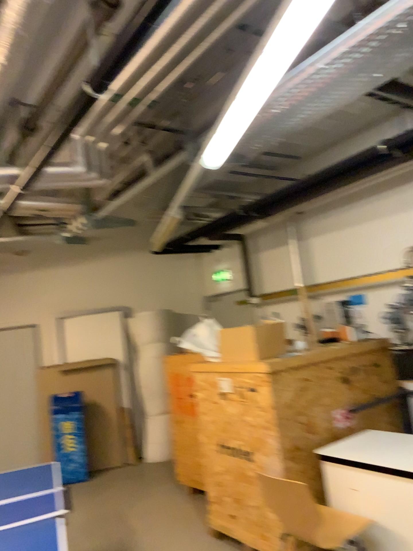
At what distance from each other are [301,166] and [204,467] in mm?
2580

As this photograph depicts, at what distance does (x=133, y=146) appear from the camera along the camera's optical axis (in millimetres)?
4133

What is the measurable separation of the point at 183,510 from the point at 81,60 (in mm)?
3797

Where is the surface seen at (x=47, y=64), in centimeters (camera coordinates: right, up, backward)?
(-88, 114, -256)

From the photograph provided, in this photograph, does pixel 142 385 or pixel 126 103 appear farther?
pixel 142 385

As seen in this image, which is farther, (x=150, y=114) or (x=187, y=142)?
(x=187, y=142)

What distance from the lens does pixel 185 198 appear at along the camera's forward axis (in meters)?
3.96

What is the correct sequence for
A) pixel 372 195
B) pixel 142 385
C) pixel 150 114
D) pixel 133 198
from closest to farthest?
pixel 150 114 < pixel 133 198 < pixel 372 195 < pixel 142 385

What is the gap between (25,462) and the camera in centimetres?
409

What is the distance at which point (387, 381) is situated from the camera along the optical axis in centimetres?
365

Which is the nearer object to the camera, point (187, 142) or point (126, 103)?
point (126, 103)

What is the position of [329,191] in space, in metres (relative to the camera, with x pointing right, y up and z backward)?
(1.14, 0.72, -4.22)

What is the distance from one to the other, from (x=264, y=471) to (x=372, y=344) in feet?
4.26

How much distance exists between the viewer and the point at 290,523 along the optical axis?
98.0 inches

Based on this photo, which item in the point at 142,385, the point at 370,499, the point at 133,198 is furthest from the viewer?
the point at 142,385

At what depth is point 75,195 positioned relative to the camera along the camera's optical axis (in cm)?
435

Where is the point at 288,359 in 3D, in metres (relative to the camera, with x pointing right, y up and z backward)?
(0.60, -0.66, -3.34)

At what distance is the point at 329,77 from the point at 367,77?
22cm

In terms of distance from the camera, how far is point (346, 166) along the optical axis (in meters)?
3.98

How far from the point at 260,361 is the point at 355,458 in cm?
99

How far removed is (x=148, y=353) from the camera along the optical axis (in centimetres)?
498

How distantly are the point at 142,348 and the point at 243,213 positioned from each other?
72.2 inches

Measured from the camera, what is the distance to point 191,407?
3625 millimetres
